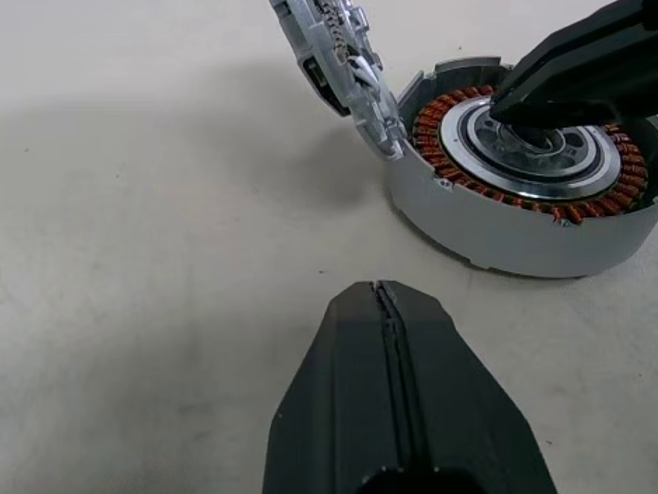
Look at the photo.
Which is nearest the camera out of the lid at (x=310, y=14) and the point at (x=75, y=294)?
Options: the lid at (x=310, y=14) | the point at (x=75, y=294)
the lid at (x=310, y=14)
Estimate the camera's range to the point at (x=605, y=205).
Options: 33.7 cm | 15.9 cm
15.9 cm
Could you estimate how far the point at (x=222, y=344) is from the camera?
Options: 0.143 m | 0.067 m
0.143 m
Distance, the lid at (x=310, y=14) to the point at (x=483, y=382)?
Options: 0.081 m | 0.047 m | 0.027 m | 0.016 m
0.081 m
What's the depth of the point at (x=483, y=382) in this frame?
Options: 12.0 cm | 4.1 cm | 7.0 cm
7.0 cm
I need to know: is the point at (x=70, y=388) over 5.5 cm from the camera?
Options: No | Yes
Yes
